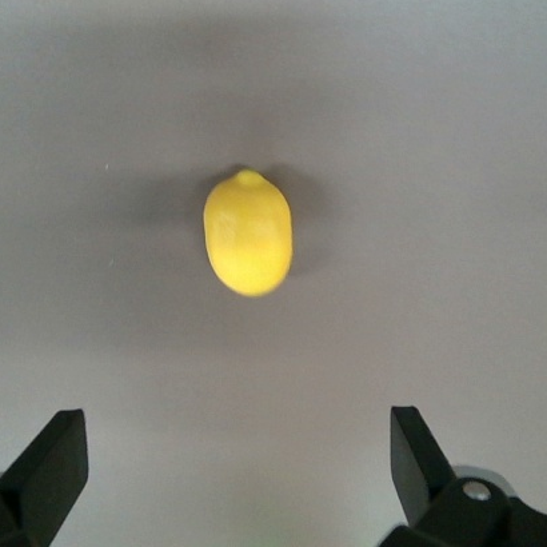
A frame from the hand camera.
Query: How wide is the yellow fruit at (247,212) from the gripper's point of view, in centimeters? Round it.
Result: 6
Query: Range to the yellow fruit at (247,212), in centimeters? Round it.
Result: 34
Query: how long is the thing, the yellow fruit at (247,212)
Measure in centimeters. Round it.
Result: 9
